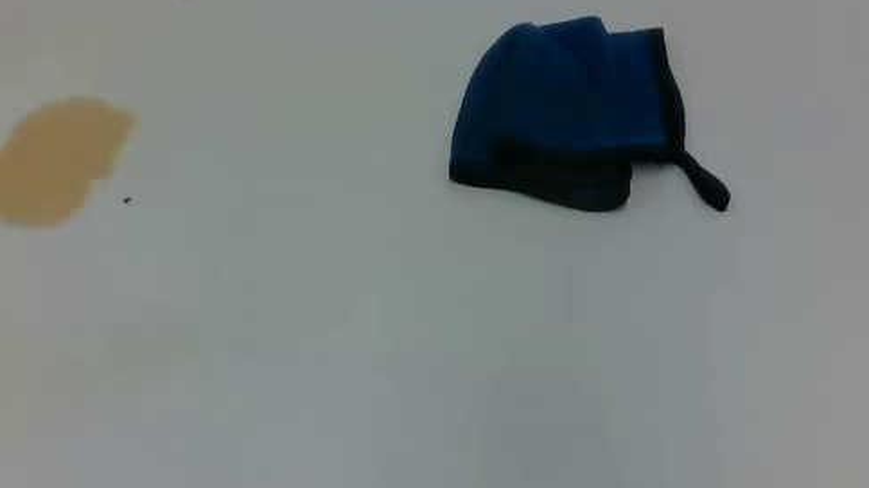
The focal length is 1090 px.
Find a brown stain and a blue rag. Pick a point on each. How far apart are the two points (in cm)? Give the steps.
Brown stain: pixel (67, 146), depth ≈ 62.9 cm
Blue rag: pixel (570, 101), depth ≈ 61.3 cm
Offset across the image ≈ 28.6 cm
Depth offset = 62.9 - 61.3 = 1.6 cm
Straight-line distance = √(offset across the image² + depth offset²) = √(28.6² + 1.6²) = 28.6 cm
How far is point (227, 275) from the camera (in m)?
0.58
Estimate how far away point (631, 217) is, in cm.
58.8
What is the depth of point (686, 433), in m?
0.52
